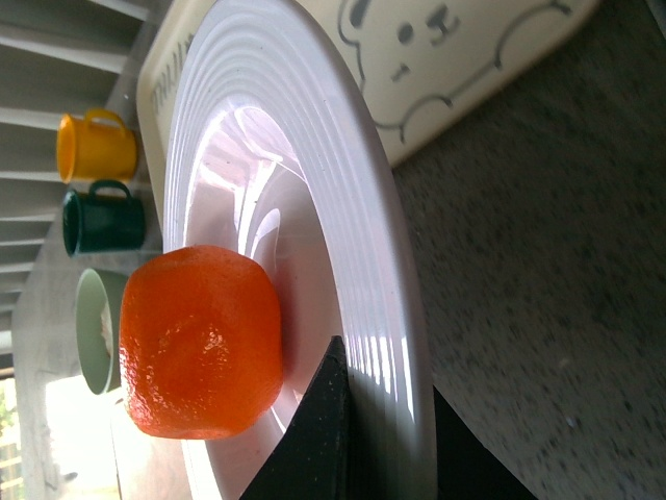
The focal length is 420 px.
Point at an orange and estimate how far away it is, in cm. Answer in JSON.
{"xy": [202, 339], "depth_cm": 13.1}
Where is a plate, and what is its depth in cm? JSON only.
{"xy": [278, 172], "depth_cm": 15.2}
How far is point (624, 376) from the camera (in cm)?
14.5
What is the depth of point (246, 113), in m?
0.131
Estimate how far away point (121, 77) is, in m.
0.519
